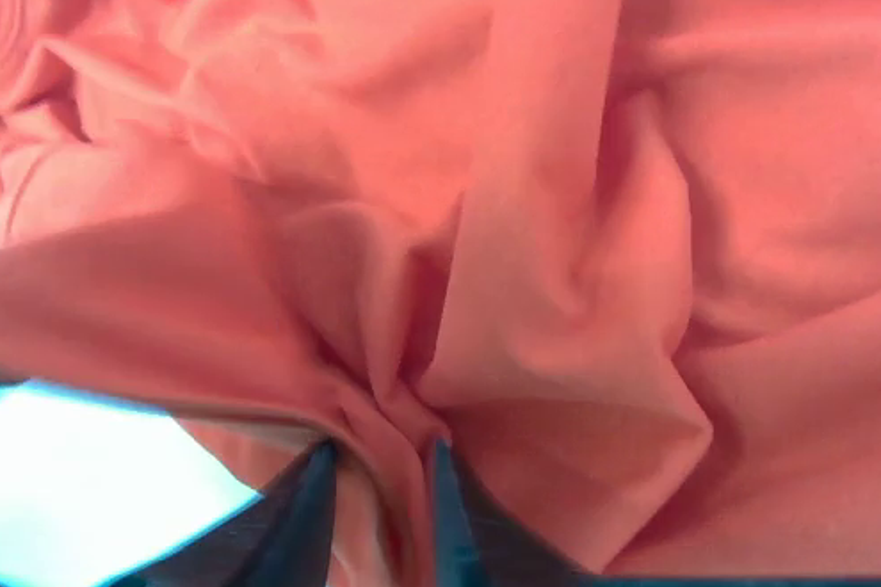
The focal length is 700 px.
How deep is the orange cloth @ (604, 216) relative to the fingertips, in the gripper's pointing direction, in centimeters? 3.0 cm.
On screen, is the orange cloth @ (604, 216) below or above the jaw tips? Above.
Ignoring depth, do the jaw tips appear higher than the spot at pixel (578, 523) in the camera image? Yes.
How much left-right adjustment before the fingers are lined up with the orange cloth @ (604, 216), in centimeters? Right by 4.4 cm.
